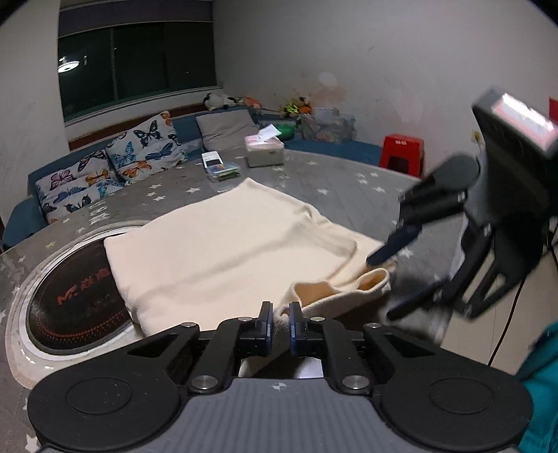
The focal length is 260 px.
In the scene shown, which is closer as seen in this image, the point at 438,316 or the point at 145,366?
the point at 145,366

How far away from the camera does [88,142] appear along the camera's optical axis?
1.631m

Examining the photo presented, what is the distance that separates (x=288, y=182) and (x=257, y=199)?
0.108m

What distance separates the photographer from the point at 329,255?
0.270m

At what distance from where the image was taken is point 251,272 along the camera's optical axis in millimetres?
249

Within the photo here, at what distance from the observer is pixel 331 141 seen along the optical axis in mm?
2060

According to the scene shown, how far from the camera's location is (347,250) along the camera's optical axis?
0.268 metres

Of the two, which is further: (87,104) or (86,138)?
(87,104)

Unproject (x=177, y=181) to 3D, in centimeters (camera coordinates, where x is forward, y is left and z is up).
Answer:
(55.1, 23.6, 14.7)

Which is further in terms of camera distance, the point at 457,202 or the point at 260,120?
the point at 260,120

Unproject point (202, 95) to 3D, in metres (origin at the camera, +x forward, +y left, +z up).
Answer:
(2.642, 0.934, 1.795)

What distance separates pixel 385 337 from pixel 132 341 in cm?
21.5

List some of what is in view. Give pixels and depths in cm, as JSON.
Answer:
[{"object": "cream garment", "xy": [224, 244], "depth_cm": 30.7}, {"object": "red stool", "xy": [401, 153], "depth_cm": 164.6}]

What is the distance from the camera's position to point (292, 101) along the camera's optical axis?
239.2cm

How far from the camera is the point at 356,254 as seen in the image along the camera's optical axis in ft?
0.868

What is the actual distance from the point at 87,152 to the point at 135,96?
4.057ft

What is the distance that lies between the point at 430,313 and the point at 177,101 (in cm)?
305.5

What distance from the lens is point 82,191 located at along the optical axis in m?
1.346
